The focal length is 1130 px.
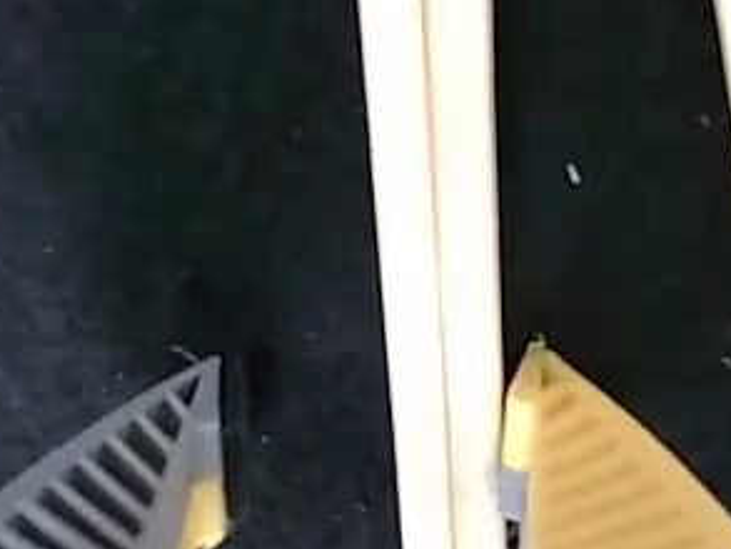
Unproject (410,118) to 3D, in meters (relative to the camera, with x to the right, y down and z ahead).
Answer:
(0.004, -0.014, 0.103)

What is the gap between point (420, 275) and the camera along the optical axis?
0.362 ft

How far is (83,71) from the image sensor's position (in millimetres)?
101

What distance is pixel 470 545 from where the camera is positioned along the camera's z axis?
0.413 feet

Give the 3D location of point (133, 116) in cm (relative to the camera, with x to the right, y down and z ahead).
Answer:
(-2.1, -1.5, 10.3)

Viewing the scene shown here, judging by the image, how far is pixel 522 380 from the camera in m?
0.117

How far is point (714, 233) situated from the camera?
11.3 centimetres

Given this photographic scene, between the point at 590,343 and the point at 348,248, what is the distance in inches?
1.08

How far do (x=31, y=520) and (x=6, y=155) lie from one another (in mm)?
33

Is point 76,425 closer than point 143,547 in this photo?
No

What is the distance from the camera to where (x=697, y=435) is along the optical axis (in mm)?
124

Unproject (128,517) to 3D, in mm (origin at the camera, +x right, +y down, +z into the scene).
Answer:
(-21, 22, 101)

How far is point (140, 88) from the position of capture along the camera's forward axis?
102mm

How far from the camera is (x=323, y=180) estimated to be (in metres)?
0.107

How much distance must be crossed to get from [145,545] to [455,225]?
0.133 ft

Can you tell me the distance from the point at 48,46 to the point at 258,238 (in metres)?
0.027

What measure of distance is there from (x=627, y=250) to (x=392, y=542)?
42 millimetres

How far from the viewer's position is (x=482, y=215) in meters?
0.108

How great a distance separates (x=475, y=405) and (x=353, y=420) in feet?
0.042
